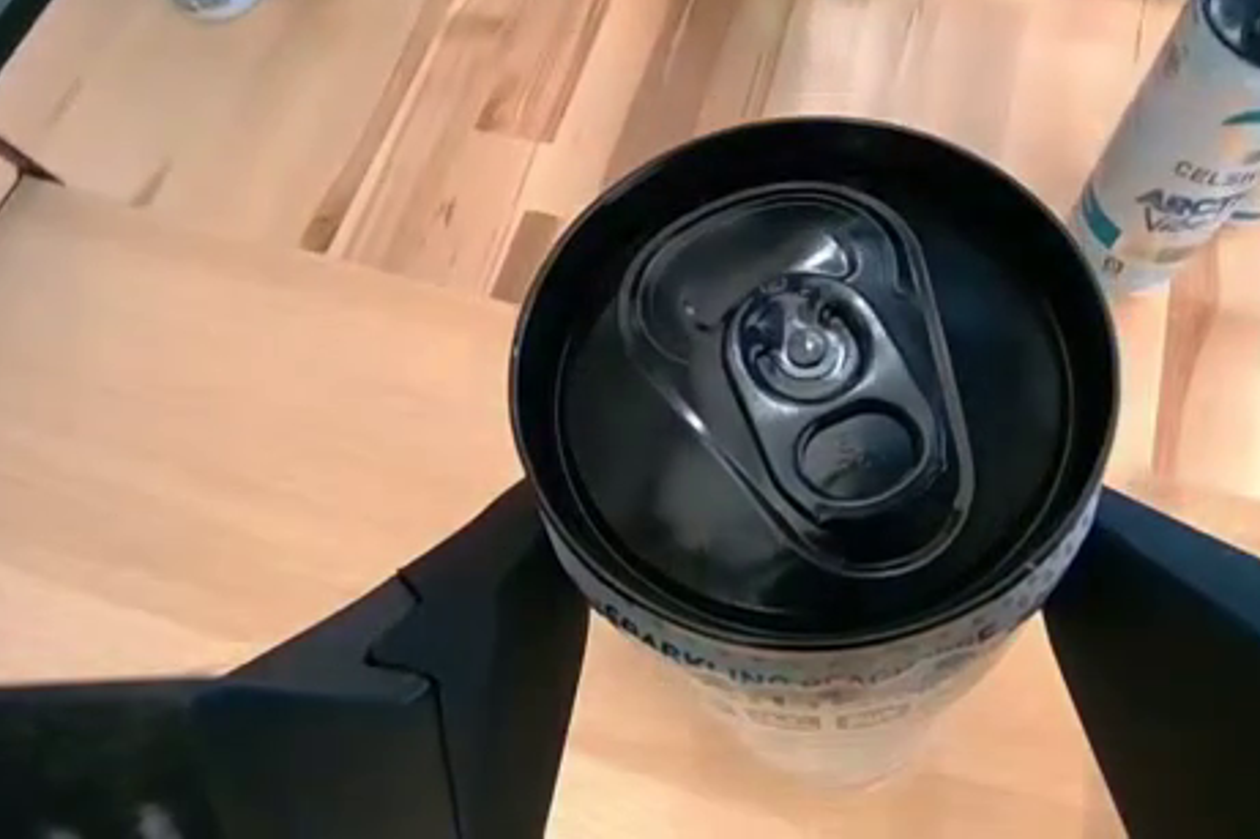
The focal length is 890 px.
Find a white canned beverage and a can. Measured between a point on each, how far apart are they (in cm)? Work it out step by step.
White canned beverage: at (815, 378), depth ≈ 7.9 cm
Can: at (1253, 72), depth ≈ 27.7 cm
Gap in the image plane ≈ 17.7 cm
Depth gap = 27.7 - 7.9 = 19.8 cm
Total distance = √(gap in the image plane² + depth gap²) = √(17.7² + 19.8²) = 26.6 cm
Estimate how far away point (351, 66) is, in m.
0.48
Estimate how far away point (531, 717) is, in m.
0.08
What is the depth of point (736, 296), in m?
0.08
